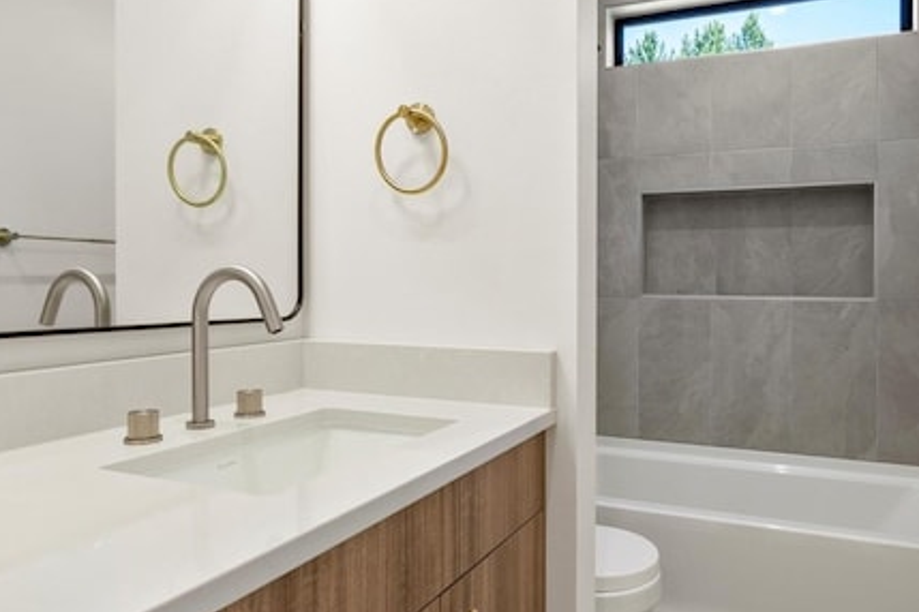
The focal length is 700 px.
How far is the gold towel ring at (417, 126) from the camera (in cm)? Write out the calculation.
Opposite edges: (411, 103), (411, 196)
Physical span ≈ 19.2 cm
Span in the image = 196 - 103 = 93 px
Distance from the camera = focal length · physical span / span in the image = 700 · 19.2 / 93 = 144.5 cm
